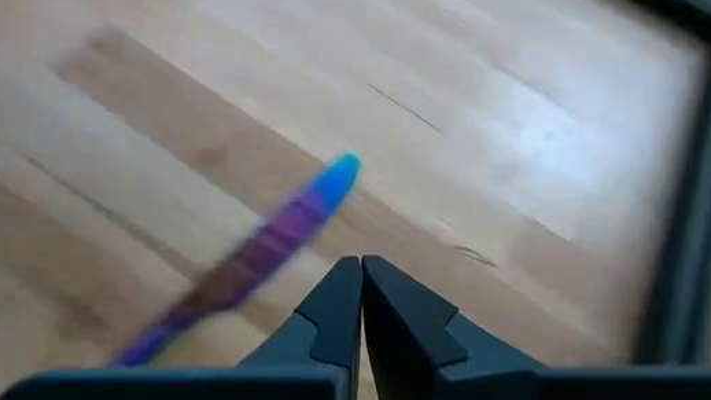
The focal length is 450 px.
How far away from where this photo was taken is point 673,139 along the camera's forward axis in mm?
307

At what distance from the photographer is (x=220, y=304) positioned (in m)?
0.189

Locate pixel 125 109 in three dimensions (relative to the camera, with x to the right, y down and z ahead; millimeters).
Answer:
(-115, -45, 215)

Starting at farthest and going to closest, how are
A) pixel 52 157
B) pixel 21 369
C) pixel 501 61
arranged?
1. pixel 501 61
2. pixel 52 157
3. pixel 21 369

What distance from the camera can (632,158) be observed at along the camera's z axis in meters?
0.289

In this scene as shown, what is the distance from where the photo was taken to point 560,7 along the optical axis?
336 millimetres

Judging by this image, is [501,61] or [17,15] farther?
[501,61]

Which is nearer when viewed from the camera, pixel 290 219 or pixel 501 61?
pixel 290 219

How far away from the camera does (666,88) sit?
0.327 meters

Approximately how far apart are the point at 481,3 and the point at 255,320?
0.857 ft

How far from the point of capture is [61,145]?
0.653 ft

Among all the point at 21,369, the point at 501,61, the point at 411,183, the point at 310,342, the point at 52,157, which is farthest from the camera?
the point at 501,61

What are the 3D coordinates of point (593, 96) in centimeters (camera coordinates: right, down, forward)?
(15.6, -6.8, 30.5)

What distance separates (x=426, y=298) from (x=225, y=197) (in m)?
0.150

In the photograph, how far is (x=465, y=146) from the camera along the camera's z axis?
0.853 feet

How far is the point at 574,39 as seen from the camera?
325 mm

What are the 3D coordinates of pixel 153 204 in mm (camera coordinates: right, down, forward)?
(-93, 2, 199)

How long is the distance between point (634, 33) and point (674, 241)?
0.548 feet

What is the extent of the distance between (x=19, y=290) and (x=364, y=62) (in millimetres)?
209

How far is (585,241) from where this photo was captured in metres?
0.253

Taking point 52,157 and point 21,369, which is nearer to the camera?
point 21,369

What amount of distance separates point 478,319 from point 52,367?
0.184 m

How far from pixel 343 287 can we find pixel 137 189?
0.154 meters
